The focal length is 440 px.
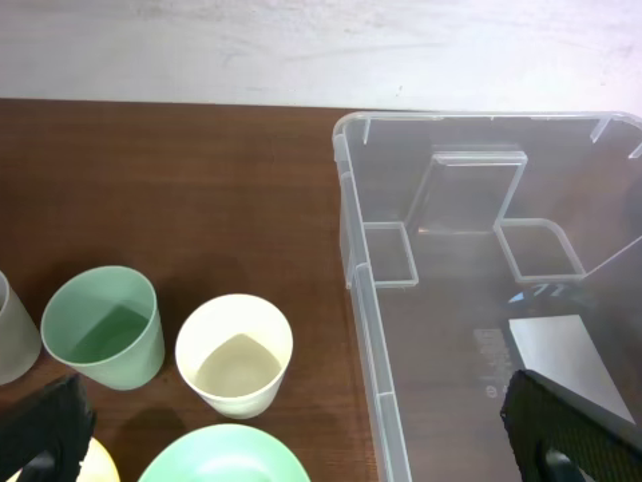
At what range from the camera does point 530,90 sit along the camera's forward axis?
593 mm

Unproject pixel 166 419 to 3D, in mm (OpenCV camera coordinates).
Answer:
(-122, 141, 335)

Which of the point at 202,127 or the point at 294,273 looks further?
the point at 202,127

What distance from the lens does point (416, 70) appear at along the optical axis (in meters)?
0.564

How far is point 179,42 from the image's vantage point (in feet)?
1.714

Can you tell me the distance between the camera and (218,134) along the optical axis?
551 mm

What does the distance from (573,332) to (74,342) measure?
0.431 meters

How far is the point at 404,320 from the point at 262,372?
0.139 metres

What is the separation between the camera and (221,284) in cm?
41.5

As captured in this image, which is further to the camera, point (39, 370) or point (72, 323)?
point (39, 370)

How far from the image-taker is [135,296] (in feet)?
1.104

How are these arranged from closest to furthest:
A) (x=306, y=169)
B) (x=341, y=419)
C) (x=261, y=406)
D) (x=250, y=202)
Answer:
(x=261, y=406)
(x=341, y=419)
(x=250, y=202)
(x=306, y=169)

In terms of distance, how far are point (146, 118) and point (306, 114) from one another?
21.2 cm

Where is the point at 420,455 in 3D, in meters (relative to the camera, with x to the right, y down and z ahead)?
(0.076, 0.165, 0.336)

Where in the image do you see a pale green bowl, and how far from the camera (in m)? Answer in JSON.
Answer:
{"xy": [224, 457], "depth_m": 0.307}

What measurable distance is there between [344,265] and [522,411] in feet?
1.136

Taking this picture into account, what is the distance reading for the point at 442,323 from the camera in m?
0.407

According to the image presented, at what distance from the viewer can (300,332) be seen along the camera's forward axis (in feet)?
1.284
